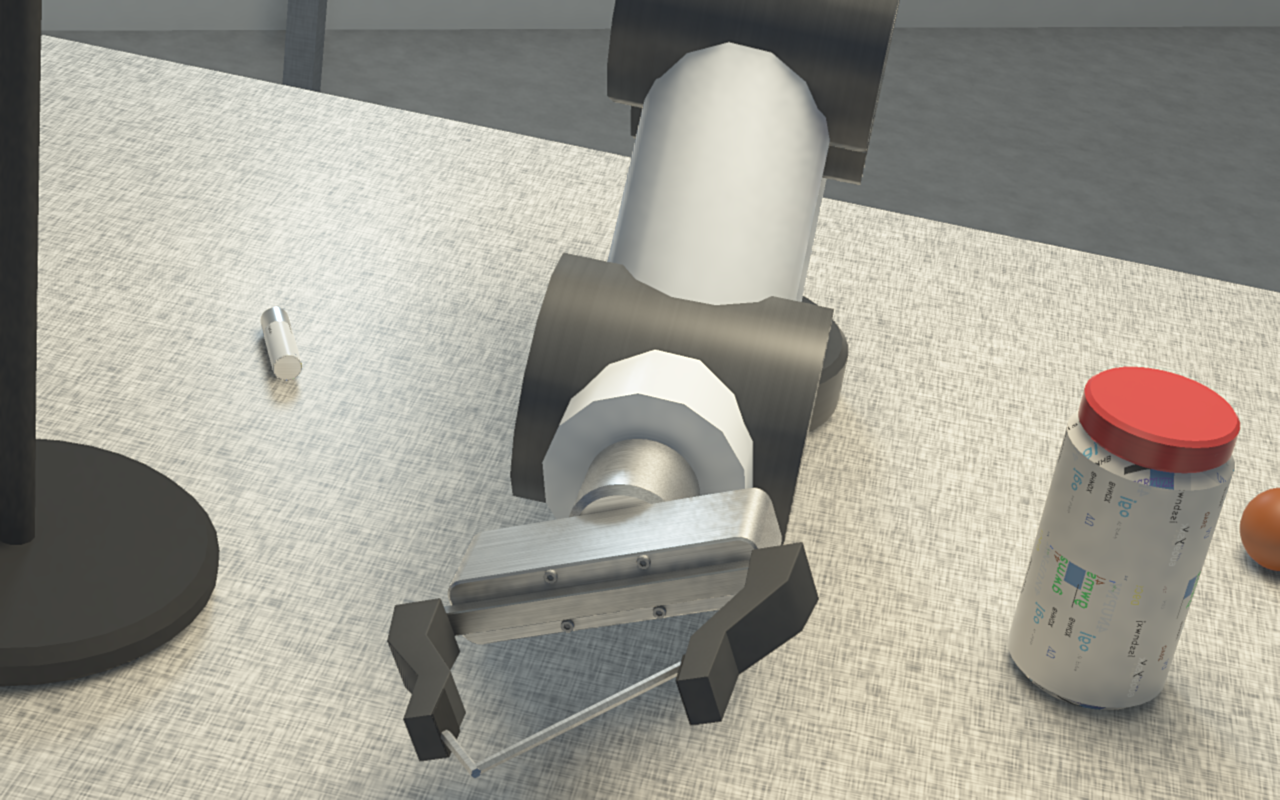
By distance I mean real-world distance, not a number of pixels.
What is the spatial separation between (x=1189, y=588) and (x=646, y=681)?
0.30m

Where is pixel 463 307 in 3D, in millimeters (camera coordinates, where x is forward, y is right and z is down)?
(1147, -94, -49)

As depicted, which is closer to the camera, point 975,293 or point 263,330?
point 263,330

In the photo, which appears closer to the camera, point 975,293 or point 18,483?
point 18,483

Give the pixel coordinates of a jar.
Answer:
[1123, 537]

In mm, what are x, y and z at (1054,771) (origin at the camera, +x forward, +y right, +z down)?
(870, 167, 149)

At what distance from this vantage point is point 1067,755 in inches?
34.65

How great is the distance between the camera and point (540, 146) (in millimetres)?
1352

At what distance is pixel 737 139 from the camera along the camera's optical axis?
86.1 centimetres

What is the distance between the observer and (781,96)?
0.87 meters

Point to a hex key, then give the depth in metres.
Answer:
(556,728), 0.678 metres

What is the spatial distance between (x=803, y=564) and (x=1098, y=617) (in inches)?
8.45

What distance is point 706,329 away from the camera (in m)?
0.84

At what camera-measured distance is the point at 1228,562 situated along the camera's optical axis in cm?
103.2

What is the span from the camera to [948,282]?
126.3 centimetres

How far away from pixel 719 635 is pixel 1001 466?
426 millimetres

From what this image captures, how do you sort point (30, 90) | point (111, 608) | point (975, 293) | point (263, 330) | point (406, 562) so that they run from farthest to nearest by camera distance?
point (975, 293)
point (263, 330)
point (406, 562)
point (111, 608)
point (30, 90)

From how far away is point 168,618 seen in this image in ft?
2.79

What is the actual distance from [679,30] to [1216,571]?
0.38 metres
